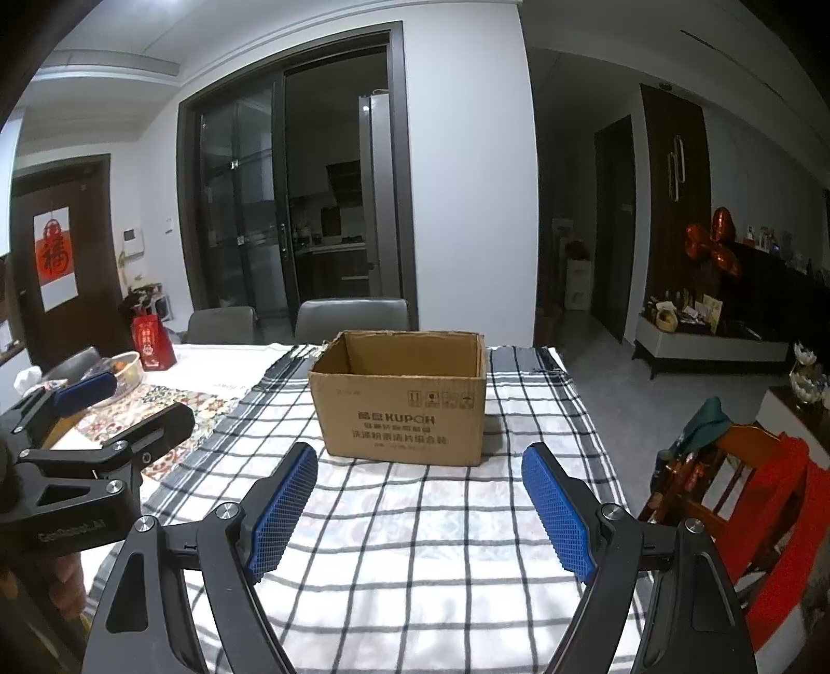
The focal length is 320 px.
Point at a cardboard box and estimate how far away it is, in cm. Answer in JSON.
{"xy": [393, 396], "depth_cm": 40.1}
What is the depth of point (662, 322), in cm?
176.0
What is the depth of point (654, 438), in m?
1.382
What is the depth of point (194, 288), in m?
1.771
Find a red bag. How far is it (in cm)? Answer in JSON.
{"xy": [151, 340], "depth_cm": 76.0}
